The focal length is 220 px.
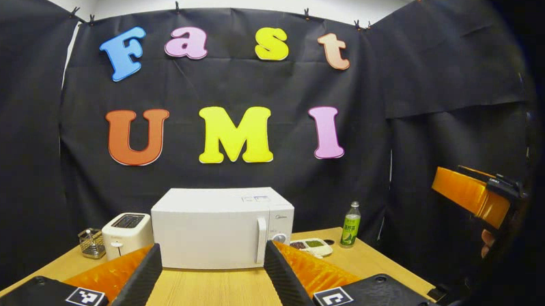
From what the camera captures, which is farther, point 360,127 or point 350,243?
point 360,127

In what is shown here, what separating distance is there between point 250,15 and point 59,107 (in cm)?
116.0

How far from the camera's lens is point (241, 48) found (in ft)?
3.20

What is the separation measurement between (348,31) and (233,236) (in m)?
1.40

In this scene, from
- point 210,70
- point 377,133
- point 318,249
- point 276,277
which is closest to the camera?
point 276,277

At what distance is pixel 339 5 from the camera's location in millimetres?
1194

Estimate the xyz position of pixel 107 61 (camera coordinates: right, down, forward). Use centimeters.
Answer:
(-78.2, -53.7, 76.2)

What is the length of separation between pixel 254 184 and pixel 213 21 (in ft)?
3.21

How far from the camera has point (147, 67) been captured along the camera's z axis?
0.83 m

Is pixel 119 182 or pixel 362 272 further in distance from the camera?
pixel 119 182

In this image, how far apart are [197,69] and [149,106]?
0.30 m

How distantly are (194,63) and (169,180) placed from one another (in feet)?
2.12

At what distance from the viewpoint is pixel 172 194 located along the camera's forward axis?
69.3cm

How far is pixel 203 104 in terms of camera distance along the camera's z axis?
933mm

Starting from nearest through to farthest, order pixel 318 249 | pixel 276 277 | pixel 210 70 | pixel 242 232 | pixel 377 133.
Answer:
pixel 276 277
pixel 242 232
pixel 318 249
pixel 210 70
pixel 377 133

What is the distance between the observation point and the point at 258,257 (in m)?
0.56

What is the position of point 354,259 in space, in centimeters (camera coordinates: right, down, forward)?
(31.7, 41.6, 65.6)

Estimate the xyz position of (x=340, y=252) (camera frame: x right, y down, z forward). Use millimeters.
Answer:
(275, 407, 708)

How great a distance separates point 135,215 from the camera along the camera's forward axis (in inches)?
24.00

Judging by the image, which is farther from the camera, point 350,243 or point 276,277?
point 350,243

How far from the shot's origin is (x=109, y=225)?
480 millimetres

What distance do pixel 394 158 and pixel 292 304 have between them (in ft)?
4.03

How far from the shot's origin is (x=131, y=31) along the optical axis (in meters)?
0.80
